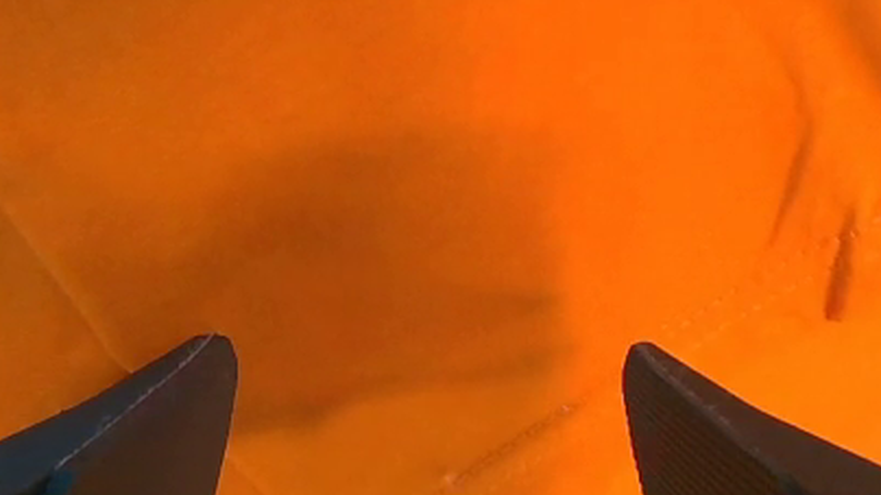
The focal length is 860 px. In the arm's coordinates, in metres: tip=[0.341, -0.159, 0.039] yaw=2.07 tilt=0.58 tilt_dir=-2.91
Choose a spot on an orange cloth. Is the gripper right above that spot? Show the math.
Orange cloth: pixel (439, 64)
Spot straight below the gripper: (406, 318)
Gap right in the image ≈ 0.006 m
Gap up in the image ≈ 0.049 m
Image right, in the arm's axes = (cos(yaw), sin(yaw)) = (cos(2.07), sin(2.07)) = (-0.479, 0.878)
Image up, in the arm's axes = (-sin(yaw), cos(yaw)) = (-0.878, -0.479)
Move = gap right · image right + gap up · image up = 0.006 · (-0.479, 0.878) + 0.049 · (-0.878, -0.479) = (-0.046, -0.018) m
Target = tip + move = (0.341, -0.159) + (-0.046, -0.018) = (0.295, -0.177) m
Length of the move = √((-0.046)² + (-0.018)²) = 0.049 m
Lined up (within 0.02 m)? 0.049 ≥ 0.02, so no
